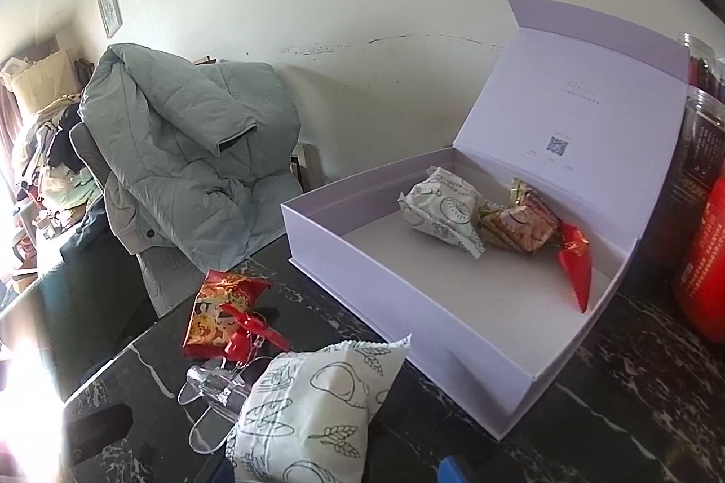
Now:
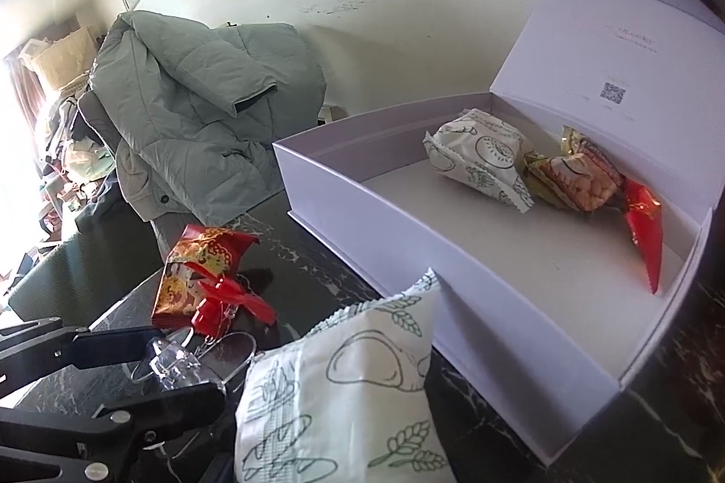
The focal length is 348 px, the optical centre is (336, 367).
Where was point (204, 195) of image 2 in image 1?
[190, 231]
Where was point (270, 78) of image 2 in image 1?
[251, 118]
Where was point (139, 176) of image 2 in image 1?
[127, 211]
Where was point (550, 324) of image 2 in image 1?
[488, 344]
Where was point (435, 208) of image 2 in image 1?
[407, 256]
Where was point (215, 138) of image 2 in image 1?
[199, 176]
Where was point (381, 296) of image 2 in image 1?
[371, 328]
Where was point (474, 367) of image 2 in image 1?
[441, 377]
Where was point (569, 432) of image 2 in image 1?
[507, 415]
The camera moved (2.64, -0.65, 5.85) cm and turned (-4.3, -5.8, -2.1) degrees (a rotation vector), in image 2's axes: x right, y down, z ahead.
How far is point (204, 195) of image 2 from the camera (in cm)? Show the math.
Same point in image 1: (190, 231)
Lens distortion: too large to triangulate
Depth ~ 53.8 cm
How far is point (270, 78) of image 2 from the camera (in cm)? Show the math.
Same point in image 1: (251, 118)
Lens distortion: too large to triangulate
Depth ~ 49.7 cm
